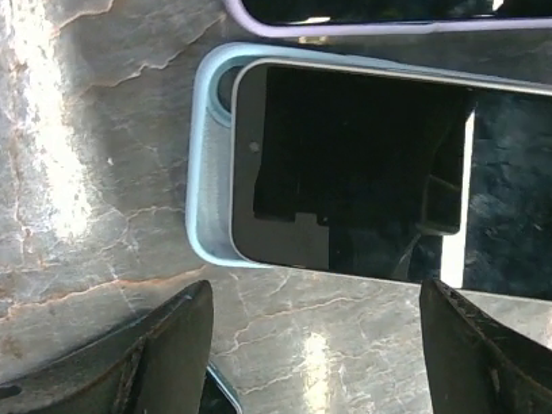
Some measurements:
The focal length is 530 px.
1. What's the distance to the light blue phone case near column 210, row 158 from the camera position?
18.8cm or so.
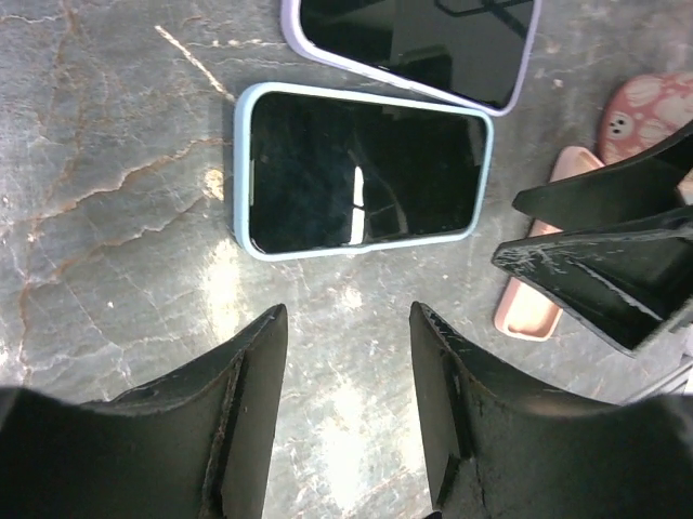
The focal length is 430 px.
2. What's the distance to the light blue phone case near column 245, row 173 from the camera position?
17.2cm or so.
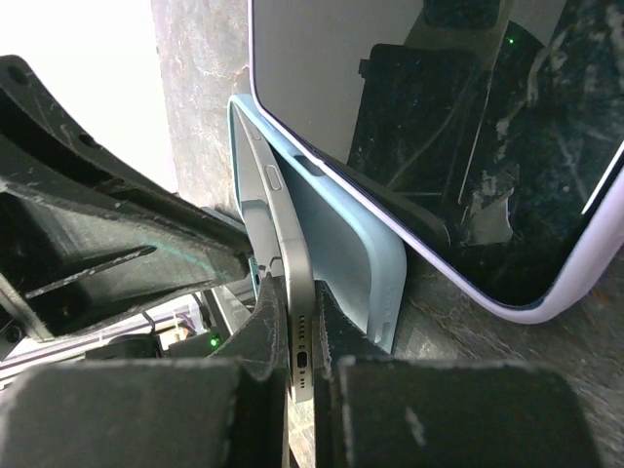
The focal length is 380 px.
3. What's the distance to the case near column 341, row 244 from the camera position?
14.7cm or so.
